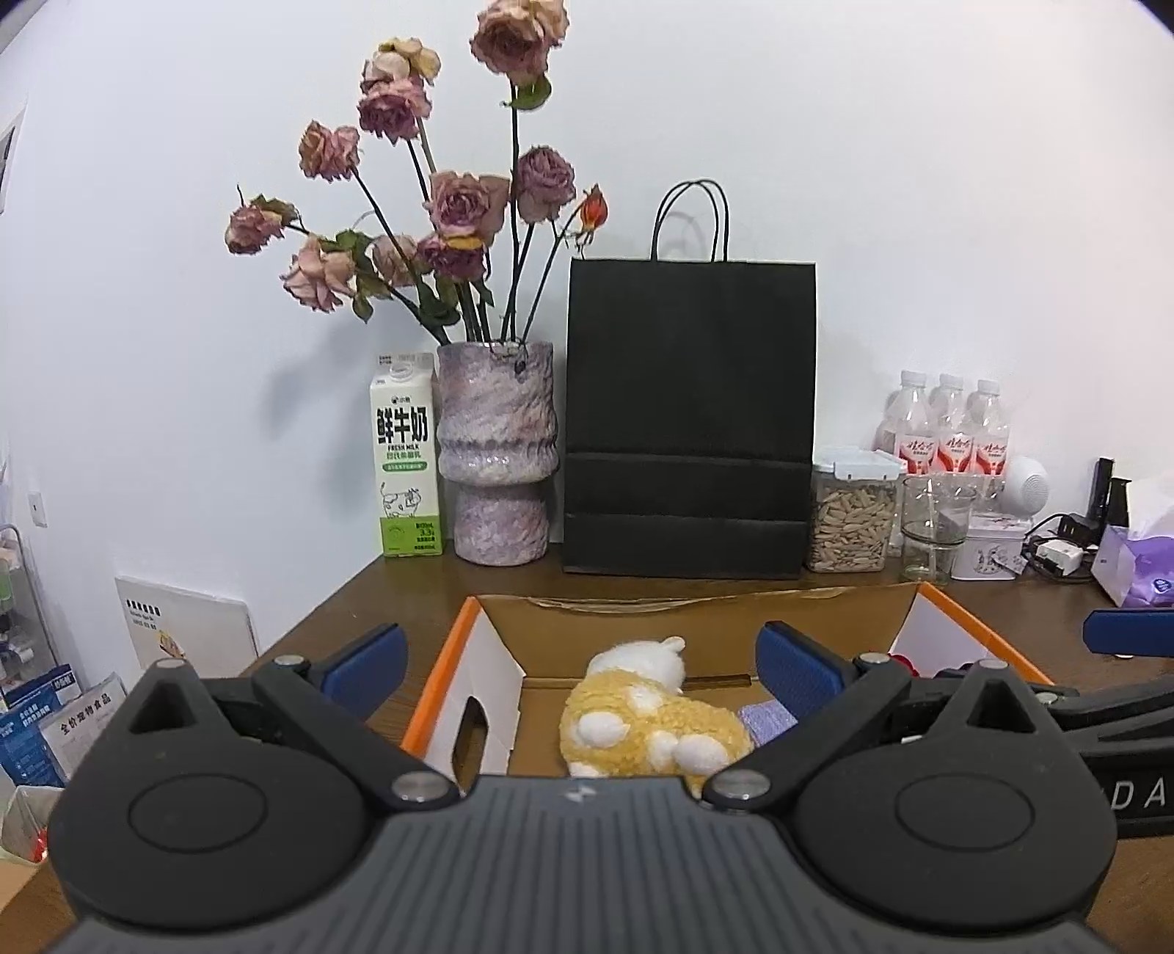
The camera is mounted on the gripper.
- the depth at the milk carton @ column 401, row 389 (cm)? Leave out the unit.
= 57.8
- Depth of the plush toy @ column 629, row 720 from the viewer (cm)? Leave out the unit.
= 25.4
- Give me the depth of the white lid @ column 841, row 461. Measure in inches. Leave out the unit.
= 20.7
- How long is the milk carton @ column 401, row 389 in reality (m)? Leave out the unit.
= 0.232
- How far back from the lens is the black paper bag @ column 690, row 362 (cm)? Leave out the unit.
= 52.5
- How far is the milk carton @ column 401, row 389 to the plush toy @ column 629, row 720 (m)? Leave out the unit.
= 0.454
